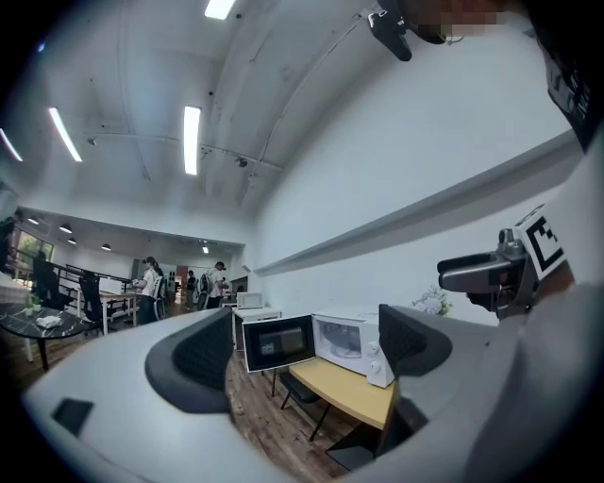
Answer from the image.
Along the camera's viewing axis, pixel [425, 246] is 0.67 m out.
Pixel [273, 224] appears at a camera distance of 2.27 m.
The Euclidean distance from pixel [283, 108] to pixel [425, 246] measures 2.21 m.
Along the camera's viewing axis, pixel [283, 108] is 1.50 m out.
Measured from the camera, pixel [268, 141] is 1.70 m away.
